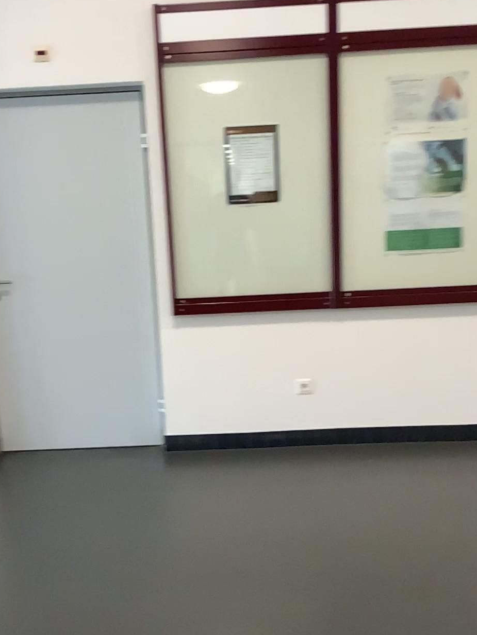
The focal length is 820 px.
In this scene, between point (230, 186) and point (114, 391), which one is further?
point (114, 391)

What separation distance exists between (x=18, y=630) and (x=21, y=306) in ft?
7.67

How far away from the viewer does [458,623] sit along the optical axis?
2663 mm

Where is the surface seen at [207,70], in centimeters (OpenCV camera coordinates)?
(-16, -129, 438)

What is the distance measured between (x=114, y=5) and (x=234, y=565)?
2.91 meters

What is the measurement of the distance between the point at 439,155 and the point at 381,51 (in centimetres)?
62

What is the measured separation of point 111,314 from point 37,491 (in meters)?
1.12

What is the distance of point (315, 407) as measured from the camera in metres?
4.68

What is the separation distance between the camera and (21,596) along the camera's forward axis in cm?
297

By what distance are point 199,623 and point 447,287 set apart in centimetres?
252

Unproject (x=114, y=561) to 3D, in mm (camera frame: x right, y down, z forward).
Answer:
(-497, 980, 3240)

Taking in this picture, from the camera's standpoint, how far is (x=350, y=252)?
4.52m

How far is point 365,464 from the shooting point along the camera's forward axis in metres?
4.32

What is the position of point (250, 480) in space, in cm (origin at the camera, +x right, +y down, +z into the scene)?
(6, 83, 417)

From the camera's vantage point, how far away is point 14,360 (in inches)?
187

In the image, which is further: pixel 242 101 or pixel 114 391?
pixel 114 391

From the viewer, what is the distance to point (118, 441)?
4.81 metres

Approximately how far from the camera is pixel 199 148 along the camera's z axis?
4.44 m

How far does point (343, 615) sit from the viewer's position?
2.74 meters

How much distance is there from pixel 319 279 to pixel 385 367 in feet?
2.06
